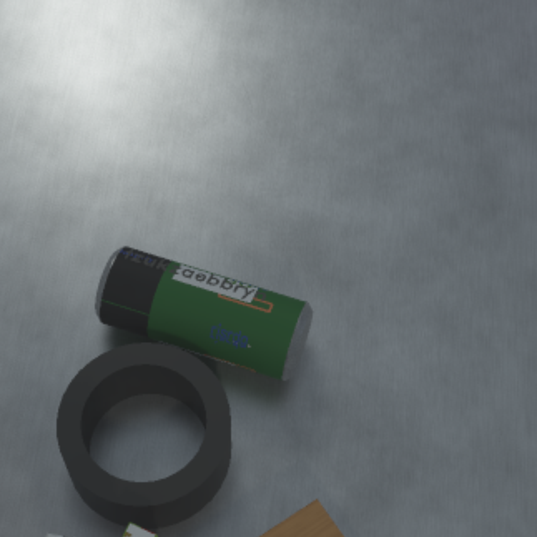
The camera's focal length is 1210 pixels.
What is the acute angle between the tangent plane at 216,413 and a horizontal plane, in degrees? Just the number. 0
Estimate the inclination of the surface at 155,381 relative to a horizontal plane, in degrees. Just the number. 90
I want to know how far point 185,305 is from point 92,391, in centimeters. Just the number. 8.0
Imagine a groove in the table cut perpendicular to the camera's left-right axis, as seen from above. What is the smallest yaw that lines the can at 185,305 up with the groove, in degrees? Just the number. 74
